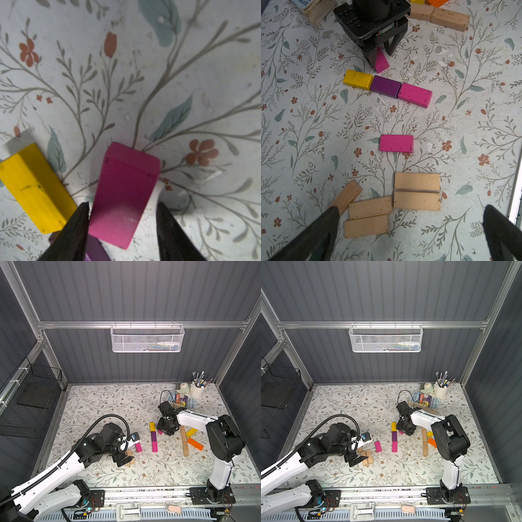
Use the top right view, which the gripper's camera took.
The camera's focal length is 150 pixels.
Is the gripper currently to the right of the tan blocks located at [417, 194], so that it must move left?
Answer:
no
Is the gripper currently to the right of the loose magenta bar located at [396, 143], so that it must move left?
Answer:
yes
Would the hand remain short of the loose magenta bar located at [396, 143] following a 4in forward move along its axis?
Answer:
yes
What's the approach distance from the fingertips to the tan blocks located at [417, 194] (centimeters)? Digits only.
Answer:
10.5
